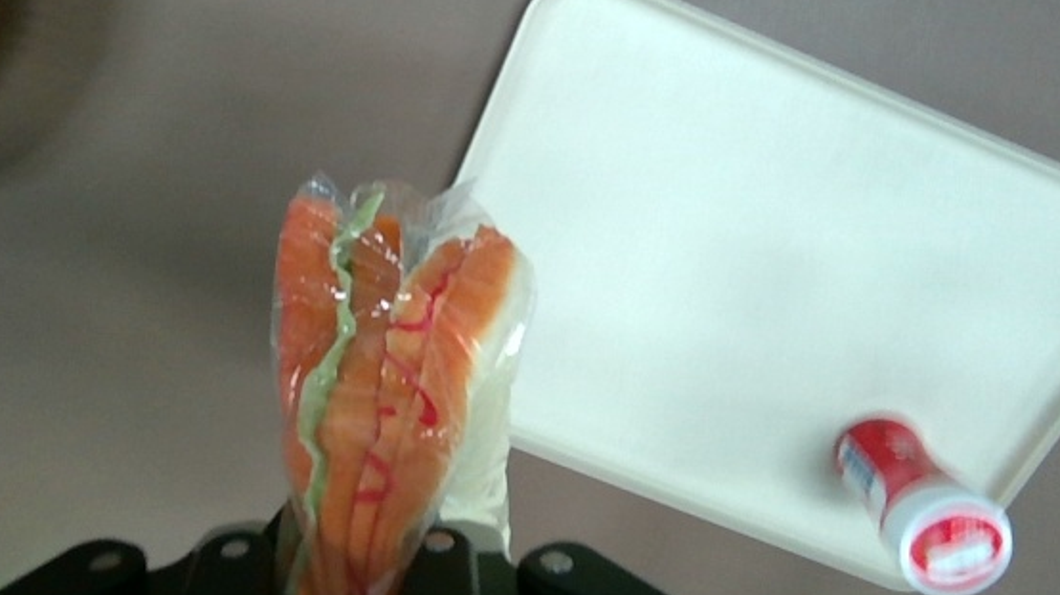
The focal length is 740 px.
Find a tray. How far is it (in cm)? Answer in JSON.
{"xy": [752, 247], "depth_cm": 40.9}
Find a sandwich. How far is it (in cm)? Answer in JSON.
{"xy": [395, 383], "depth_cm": 12.7}
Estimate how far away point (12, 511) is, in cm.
48.6
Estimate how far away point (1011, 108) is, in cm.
38.3
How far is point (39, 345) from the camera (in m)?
0.452
